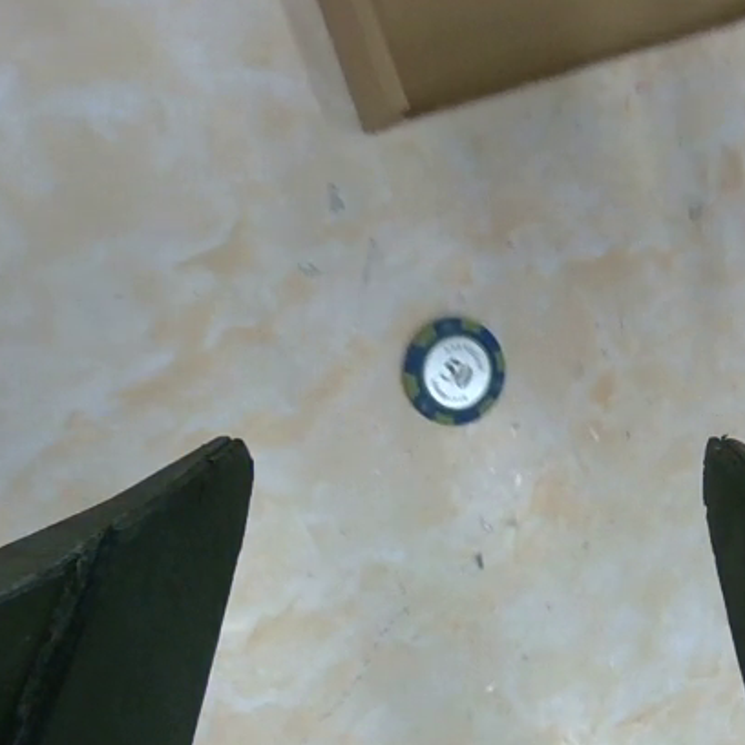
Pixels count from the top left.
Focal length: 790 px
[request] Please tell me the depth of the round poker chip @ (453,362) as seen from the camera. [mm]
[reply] Looks like 292mm.
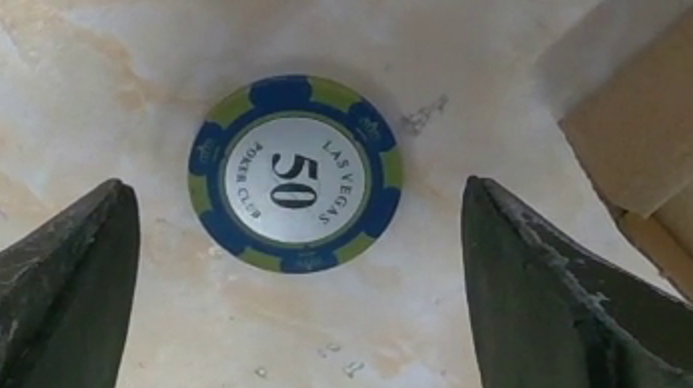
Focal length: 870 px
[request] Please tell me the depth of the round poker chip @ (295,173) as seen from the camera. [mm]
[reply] Looks like 159mm.
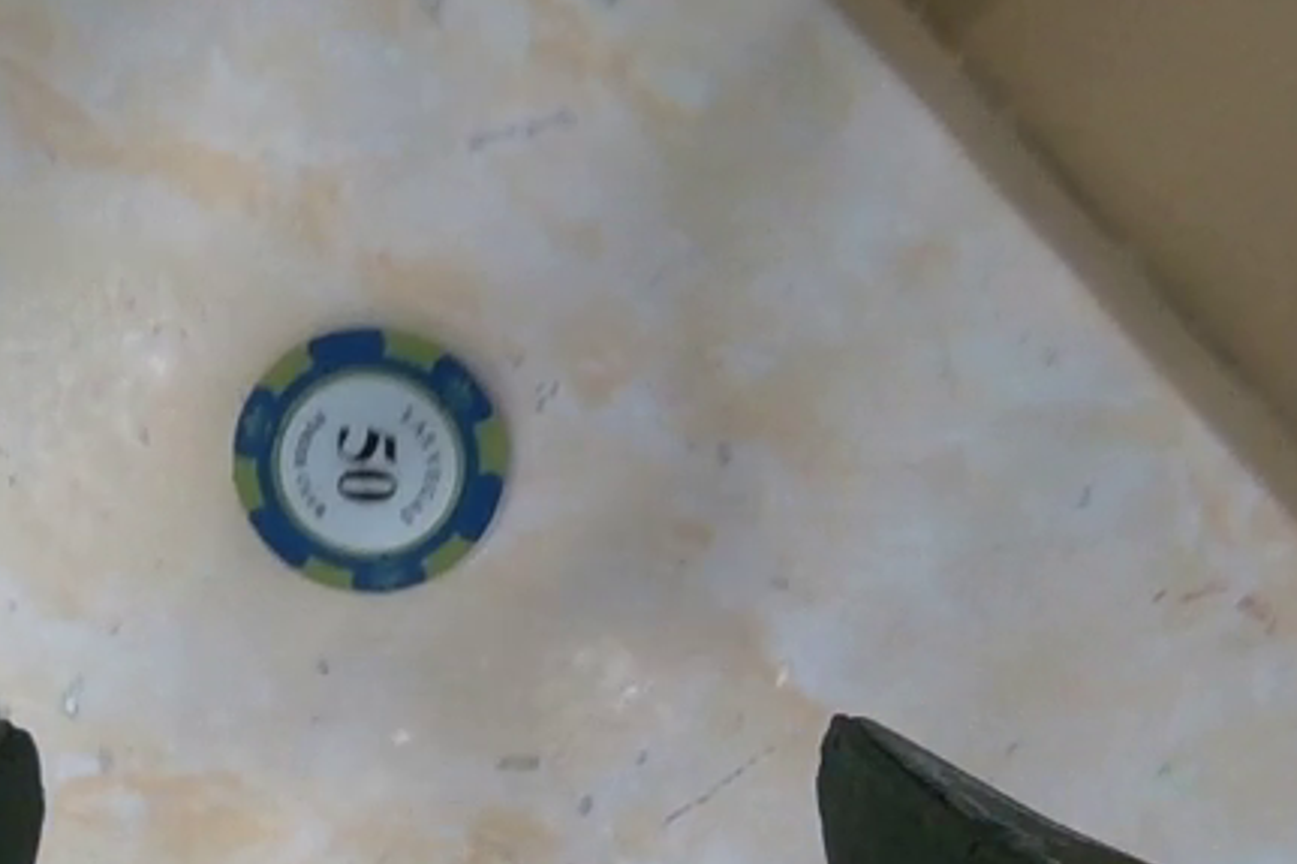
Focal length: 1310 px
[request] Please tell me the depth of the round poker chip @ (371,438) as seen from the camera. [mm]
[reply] Looks like 191mm.
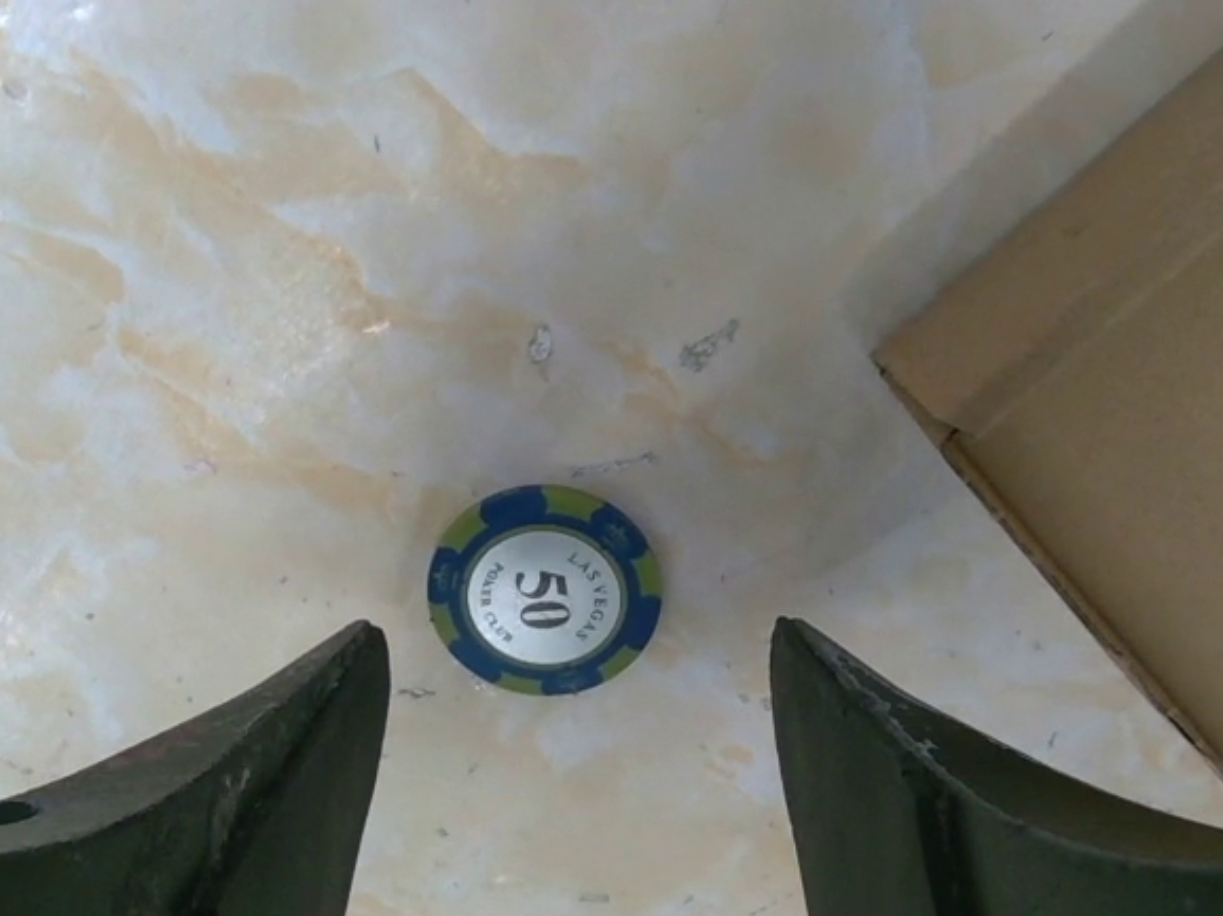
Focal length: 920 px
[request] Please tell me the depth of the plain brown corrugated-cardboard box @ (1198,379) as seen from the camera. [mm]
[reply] Looks like 142mm.
